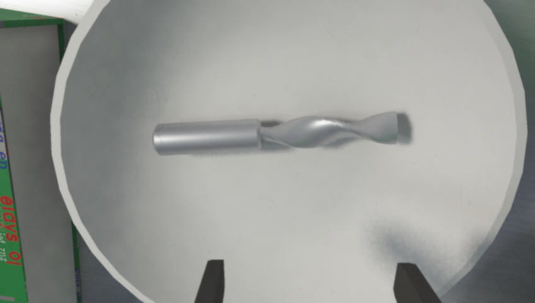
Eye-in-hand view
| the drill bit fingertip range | 52 mm |
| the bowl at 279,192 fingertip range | 60 mm |
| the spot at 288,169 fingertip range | 59 mm |
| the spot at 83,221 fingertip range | 84 mm |
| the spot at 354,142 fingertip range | 64 mm |
